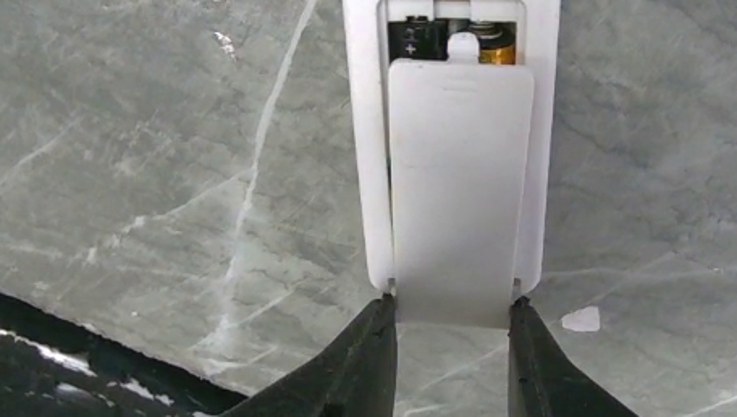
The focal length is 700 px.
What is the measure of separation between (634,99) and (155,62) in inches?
3.79

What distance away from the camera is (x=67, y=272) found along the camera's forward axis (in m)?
0.18

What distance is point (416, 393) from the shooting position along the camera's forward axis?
0.621 ft

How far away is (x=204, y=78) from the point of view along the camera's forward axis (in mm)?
148

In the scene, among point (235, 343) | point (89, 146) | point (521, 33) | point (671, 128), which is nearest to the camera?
point (521, 33)

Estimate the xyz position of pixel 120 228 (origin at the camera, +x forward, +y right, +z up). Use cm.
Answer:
(17.1, -5.6, -0.5)

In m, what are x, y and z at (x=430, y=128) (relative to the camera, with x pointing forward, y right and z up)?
(0.124, 0.011, 0.014)

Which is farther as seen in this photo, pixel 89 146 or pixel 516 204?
pixel 89 146

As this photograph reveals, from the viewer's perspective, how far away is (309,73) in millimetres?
144

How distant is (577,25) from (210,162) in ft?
0.27

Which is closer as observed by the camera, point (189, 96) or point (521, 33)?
point (521, 33)

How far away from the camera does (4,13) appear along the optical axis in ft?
0.48

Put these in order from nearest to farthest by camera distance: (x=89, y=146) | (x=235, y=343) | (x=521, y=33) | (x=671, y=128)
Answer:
(x=521, y=33) < (x=671, y=128) < (x=89, y=146) < (x=235, y=343)

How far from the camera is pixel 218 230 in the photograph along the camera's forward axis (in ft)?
0.55

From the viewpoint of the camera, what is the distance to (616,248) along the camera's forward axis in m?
0.16

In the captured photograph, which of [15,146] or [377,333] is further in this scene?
[15,146]

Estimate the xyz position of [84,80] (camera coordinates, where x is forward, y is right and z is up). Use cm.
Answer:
(15.2, -5.6, 2.6)

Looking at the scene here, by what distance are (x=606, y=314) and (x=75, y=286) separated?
13.1 centimetres

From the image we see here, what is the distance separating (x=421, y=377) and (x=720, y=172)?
0.302ft

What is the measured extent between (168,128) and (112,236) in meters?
0.03

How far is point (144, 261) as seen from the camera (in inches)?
6.92

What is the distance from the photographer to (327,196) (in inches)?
6.26

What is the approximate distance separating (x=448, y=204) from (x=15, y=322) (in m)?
0.12
